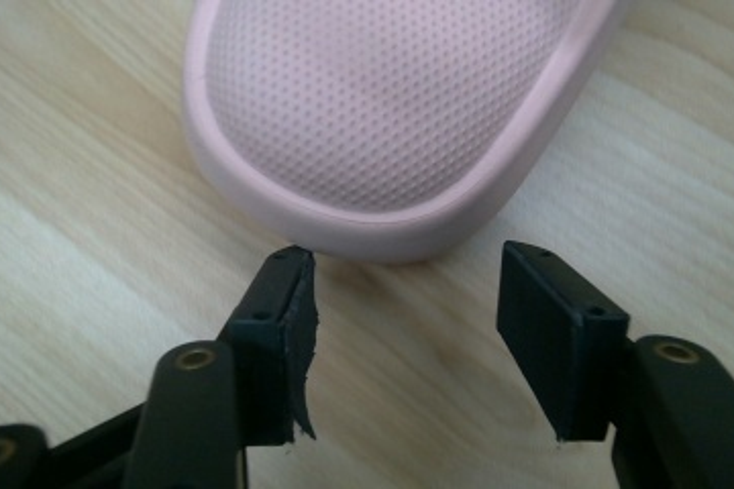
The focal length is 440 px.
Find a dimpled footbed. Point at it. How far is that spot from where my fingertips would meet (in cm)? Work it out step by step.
Where the fingertips would meet: at (407, 270), depth ≈ 11.2 cm
Dimpled footbed: at (368, 90), depth ≈ 9.7 cm
Forward = object depth − fingertip depth = 9.7 − 11.2 = -1.5 cm
Right of the fingertips ≈ -1.0 cm
Down from the fingertips ≈ -4.0 cm
Distance = √(forward² + right² + down²) = √((-1.5)² + (-1.0)² + (-4.0)²) = 4.4 cm
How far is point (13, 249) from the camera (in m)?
0.12
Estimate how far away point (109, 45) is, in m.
0.13
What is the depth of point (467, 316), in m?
0.12
